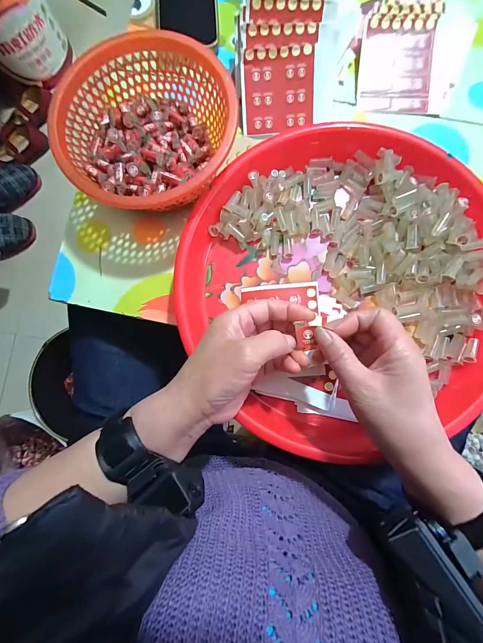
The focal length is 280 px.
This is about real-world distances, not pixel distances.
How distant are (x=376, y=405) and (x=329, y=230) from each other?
0.19 m

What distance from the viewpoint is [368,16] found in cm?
32.8

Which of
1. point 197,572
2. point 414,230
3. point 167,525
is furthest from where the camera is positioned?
point 414,230

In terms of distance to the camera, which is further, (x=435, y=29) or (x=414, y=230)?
(x=435, y=29)

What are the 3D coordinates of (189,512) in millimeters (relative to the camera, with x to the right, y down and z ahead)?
(-35, 130, 193)

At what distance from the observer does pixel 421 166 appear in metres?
0.30

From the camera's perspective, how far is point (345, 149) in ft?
1.01

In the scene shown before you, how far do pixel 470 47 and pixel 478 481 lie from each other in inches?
18.96

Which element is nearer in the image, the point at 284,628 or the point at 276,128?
the point at 284,628

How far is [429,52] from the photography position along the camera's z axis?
329 millimetres

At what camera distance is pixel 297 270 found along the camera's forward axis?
312mm

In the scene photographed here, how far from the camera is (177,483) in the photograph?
19.8 cm

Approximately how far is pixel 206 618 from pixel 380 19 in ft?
1.88

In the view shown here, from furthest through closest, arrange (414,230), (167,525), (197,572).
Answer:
(414,230)
(197,572)
(167,525)

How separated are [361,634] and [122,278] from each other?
0.35m

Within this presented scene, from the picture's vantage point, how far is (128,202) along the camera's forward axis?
26.7 centimetres

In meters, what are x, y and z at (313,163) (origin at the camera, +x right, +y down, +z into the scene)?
(0.081, -0.178, 0.319)

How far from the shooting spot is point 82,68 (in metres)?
0.28

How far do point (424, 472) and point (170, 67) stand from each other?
0.43 metres

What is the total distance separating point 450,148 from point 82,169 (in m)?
0.41

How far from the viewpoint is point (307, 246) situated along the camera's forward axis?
0.32 meters

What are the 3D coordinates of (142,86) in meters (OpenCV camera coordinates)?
(-0.110, -0.261, 0.315)

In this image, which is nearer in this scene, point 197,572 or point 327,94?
point 197,572
